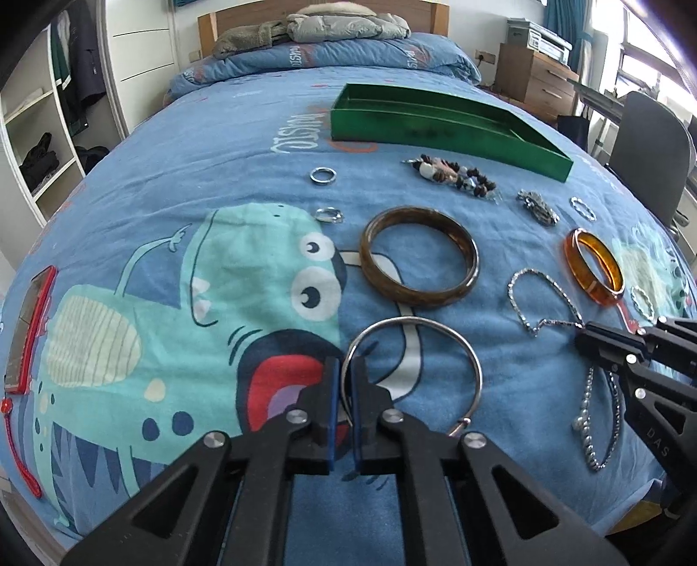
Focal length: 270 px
Input: Camera-to-spot at pixel (231, 111) range, in inches?
Output: Maybe 15.1 inches.
Input: Along the viewing direction, how far away is the spot at pixel (288, 309), in inches?
Output: About 5.5 inches from the camera.
Input: How far is the spot at pixel (288, 309) away from the spot at pixel (274, 146), in inches?
Output: 7.8 inches
Input: Find the depth of the spot at pixel (489, 274). (in inches)
Output: Maybe 5.9 inches.
Input: Which is more close to camera, the spot at pixel (265, 374) or the spot at pixel (274, 146)?
Output: The spot at pixel (265, 374) is the nearer one.
